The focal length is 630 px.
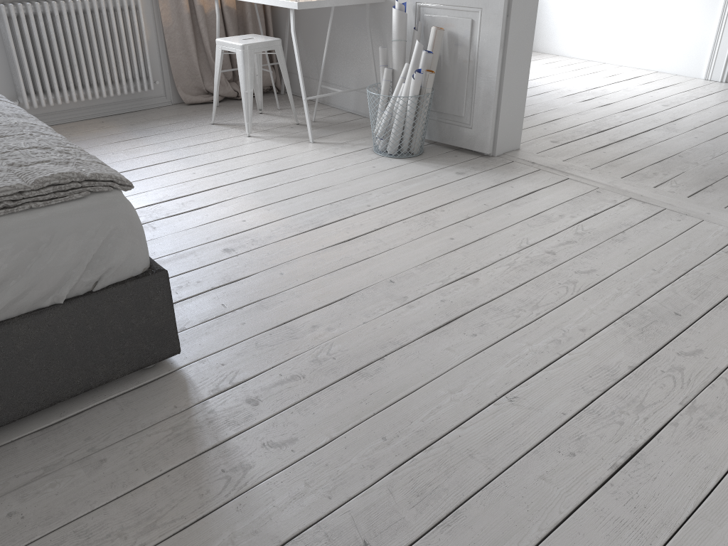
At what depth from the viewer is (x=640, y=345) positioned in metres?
1.95

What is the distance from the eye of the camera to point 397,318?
81.8 inches

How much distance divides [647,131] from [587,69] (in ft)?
6.58

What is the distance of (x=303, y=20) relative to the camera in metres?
4.49

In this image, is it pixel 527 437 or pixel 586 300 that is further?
pixel 586 300

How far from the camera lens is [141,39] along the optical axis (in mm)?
4190

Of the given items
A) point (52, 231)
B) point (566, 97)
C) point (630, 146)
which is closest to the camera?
point (52, 231)

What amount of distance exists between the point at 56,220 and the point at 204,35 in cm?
323

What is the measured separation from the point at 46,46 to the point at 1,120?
2.19 metres

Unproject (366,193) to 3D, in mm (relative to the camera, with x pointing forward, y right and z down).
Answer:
(3057, 12, -374)

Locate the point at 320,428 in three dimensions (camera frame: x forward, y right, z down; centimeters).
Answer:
(163, -11, 41)

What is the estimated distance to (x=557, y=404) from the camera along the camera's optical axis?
5.61 feet

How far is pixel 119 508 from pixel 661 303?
5.89ft

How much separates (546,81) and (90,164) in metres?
4.46

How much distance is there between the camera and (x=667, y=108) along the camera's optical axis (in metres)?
4.54

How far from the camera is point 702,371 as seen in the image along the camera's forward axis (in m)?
1.84

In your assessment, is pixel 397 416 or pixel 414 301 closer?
pixel 397 416

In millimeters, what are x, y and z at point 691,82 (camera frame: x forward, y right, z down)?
(5288, 2746, -1577)

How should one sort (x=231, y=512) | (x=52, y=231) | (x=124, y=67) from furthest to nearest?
1. (x=124, y=67)
2. (x=52, y=231)
3. (x=231, y=512)

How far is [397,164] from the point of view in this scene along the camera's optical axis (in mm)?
3433

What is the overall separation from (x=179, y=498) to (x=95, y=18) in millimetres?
3489

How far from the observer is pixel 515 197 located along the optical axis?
3.02 metres

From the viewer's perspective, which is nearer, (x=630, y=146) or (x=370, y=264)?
(x=370, y=264)
